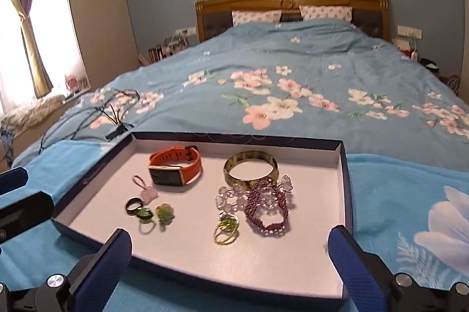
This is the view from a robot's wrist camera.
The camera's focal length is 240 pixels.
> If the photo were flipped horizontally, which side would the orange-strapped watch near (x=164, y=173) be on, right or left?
right
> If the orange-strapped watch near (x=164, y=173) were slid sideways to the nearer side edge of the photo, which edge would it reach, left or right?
left
